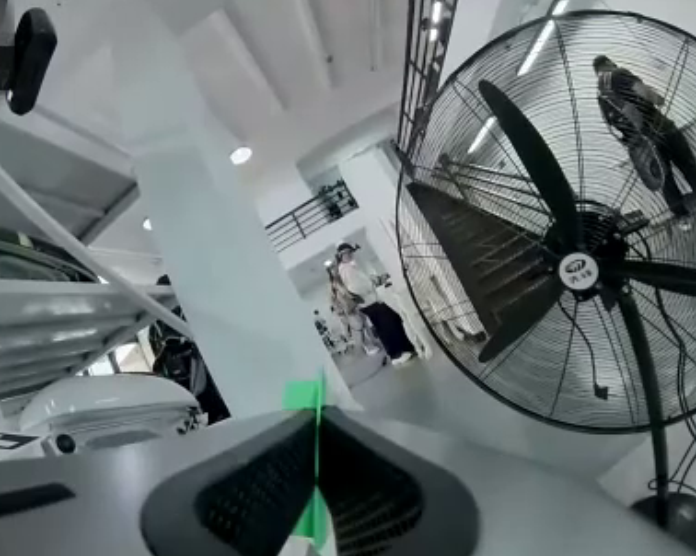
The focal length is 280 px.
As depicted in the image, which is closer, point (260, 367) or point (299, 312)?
point (260, 367)

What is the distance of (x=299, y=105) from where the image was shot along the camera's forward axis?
6023mm

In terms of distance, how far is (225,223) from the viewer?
24.03 inches

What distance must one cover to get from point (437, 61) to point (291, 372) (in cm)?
413.3

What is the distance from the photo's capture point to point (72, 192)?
0.60 meters

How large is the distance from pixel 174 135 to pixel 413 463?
2.881 ft

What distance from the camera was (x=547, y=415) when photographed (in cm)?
52.6

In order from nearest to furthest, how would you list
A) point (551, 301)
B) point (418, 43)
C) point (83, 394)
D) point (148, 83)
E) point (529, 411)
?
point (83, 394)
point (551, 301)
point (529, 411)
point (148, 83)
point (418, 43)

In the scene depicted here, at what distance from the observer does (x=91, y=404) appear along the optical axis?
33.4cm

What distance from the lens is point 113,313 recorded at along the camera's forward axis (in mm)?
616

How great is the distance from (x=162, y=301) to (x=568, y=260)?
0.90 m

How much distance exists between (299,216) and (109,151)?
560.1 centimetres

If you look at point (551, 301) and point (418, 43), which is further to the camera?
point (418, 43)

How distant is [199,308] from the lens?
1.943ft

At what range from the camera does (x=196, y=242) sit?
60.5cm

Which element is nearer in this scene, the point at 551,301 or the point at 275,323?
the point at 551,301

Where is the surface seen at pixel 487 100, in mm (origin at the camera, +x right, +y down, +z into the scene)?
(239, -297, 398)

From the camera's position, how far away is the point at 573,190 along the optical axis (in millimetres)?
368

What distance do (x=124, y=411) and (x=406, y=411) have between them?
2028 mm

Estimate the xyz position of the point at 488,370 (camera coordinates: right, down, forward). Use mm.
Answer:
(344, 226, 627)

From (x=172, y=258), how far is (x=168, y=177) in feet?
0.73

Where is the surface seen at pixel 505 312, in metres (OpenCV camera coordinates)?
(0.337, 0.073, 0.555)

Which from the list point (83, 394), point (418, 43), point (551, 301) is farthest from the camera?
point (418, 43)
